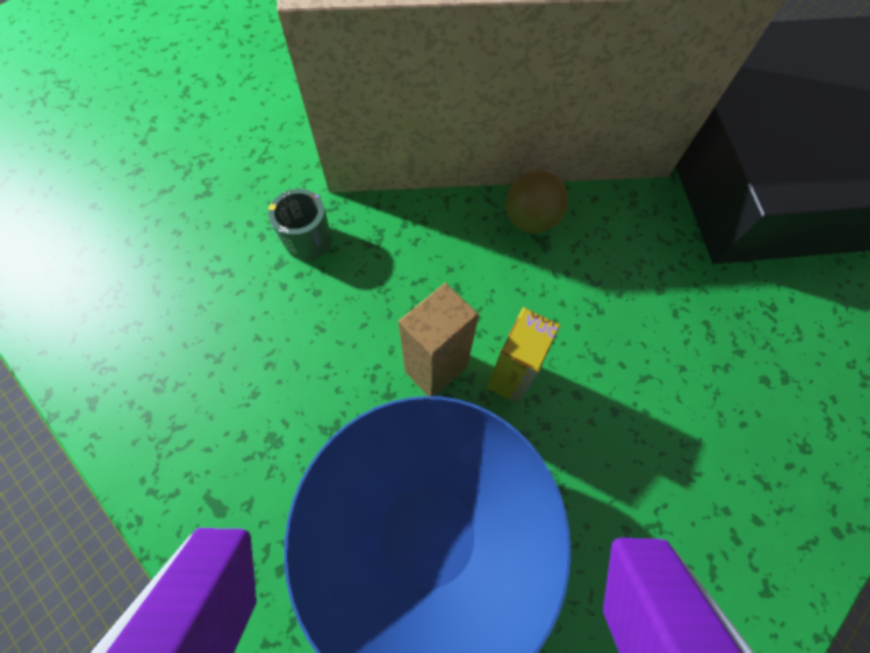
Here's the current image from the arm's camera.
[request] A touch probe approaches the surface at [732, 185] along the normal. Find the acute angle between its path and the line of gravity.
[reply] 90°
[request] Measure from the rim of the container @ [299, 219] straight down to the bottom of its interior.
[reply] 3 cm
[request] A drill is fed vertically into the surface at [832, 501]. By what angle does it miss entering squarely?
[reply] 0°
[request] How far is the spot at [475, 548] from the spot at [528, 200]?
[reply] 20 cm
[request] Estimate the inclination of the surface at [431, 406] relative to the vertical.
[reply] 16°
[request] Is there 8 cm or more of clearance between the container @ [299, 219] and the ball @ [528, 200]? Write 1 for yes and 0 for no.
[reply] 1
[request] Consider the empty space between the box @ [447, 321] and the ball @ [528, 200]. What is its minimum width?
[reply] 9 cm
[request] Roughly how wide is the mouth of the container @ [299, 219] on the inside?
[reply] 3 cm
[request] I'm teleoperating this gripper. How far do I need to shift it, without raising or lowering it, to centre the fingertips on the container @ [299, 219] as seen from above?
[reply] 21 cm
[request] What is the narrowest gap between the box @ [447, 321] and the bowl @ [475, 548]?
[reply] 1 cm
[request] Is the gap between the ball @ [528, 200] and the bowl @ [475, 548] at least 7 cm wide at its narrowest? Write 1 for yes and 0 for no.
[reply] 1
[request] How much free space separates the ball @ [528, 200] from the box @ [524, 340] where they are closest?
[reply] 8 cm
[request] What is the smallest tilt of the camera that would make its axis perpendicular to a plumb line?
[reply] 66°
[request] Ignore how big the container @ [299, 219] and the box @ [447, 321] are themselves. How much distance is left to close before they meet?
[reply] 10 cm
